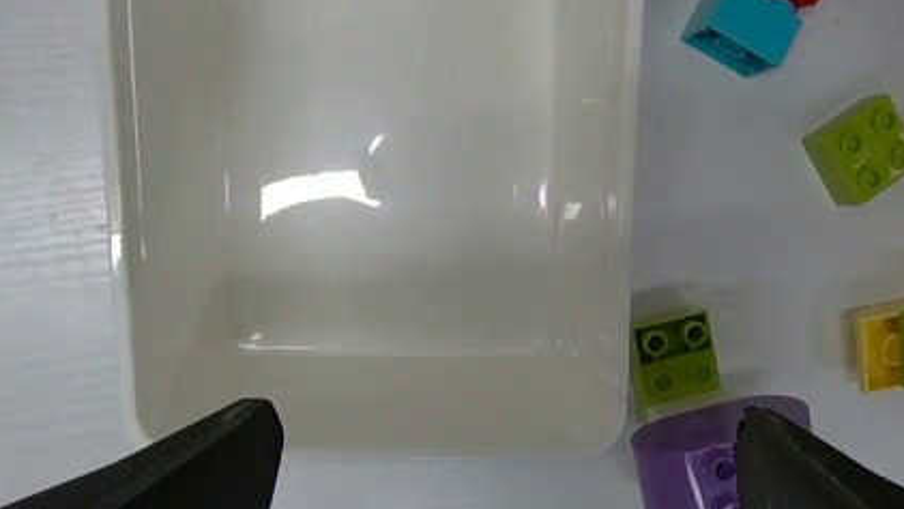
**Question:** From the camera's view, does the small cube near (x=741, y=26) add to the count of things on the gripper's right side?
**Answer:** yes

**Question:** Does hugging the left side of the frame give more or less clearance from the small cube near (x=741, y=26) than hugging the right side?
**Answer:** more

